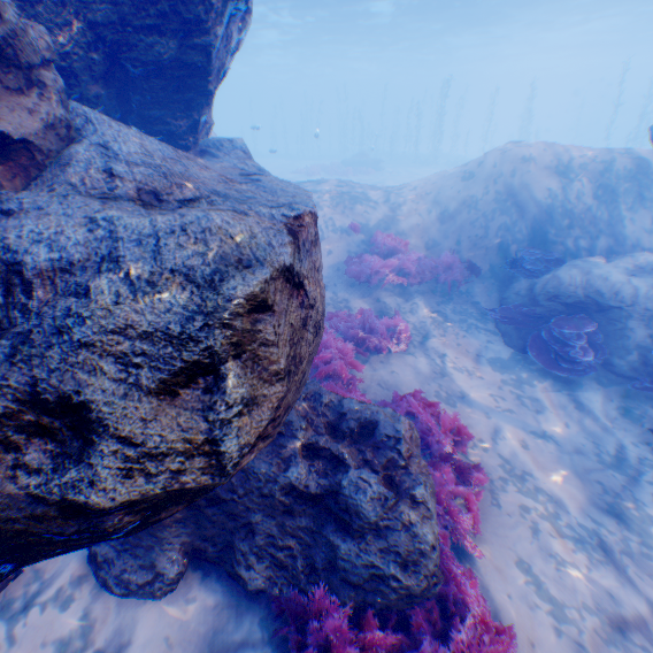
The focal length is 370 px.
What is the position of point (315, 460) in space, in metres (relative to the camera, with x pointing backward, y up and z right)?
(-3.65, -1.30, -0.11)

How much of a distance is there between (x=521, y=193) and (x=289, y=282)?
10.1 meters

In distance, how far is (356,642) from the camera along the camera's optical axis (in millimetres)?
3053

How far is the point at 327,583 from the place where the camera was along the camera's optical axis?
11.0 feet

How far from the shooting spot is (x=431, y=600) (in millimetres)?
3470

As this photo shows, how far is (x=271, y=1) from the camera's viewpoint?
27.7 m

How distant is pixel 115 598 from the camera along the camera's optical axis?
3417 mm

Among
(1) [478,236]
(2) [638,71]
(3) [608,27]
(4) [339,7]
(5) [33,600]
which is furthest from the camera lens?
(2) [638,71]

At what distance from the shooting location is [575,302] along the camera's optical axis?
8.03 m

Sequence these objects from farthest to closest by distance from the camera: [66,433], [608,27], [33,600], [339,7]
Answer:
1. [608,27]
2. [339,7]
3. [33,600]
4. [66,433]

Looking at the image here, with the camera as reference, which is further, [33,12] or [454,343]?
[454,343]

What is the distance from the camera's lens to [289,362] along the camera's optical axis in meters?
2.72

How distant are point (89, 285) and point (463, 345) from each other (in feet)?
25.2

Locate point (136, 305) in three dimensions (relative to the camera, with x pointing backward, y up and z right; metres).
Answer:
(-2.07, 0.12, -1.09)

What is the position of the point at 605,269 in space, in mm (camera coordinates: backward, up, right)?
(-8336, 1292, 6242)

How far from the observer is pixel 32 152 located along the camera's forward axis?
10.8 ft

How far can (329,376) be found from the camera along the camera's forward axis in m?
6.25

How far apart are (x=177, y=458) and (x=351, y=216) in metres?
10.3

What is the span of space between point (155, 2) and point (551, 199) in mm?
10221

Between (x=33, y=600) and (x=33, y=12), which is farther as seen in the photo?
(x=33, y=12)

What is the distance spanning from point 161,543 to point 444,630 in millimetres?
2680

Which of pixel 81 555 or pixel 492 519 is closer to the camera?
pixel 81 555

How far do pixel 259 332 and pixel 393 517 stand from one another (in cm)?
212
